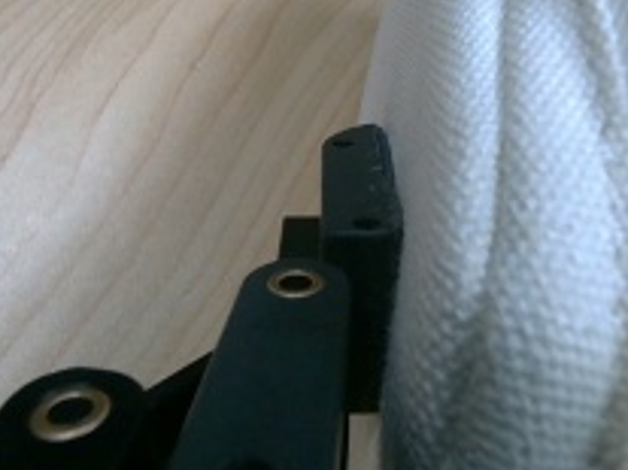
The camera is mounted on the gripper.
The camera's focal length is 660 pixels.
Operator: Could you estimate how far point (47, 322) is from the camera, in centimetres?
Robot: 14.8
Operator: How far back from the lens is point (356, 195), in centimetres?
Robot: 9.3
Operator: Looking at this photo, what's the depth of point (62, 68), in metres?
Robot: 0.186
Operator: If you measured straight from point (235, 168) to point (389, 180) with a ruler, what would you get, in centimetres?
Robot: 9.5
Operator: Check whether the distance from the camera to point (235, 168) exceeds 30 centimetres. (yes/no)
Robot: No
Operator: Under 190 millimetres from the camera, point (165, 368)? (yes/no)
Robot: Yes
